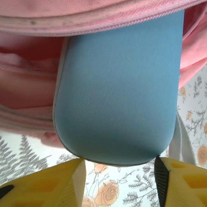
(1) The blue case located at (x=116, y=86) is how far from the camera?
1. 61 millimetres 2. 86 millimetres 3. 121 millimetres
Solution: 2.
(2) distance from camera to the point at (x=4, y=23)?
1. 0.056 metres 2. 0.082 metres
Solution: 2.
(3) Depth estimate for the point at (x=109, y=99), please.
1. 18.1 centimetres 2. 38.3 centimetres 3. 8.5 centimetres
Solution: 3.
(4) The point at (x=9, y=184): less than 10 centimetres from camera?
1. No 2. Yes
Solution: 2.
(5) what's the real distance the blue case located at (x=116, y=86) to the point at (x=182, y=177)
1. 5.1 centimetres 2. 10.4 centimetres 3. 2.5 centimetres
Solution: 1.
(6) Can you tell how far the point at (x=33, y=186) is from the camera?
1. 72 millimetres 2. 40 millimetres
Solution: 1.
